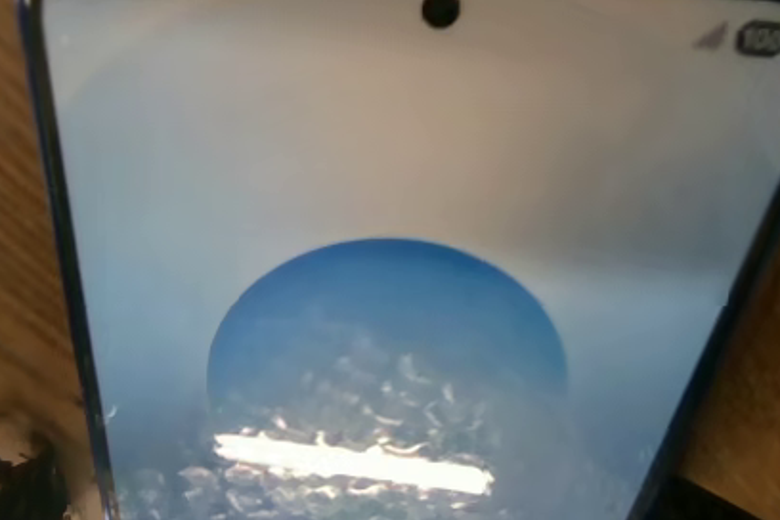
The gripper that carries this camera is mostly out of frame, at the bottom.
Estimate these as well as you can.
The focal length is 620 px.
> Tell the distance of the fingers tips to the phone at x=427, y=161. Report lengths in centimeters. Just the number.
5.6
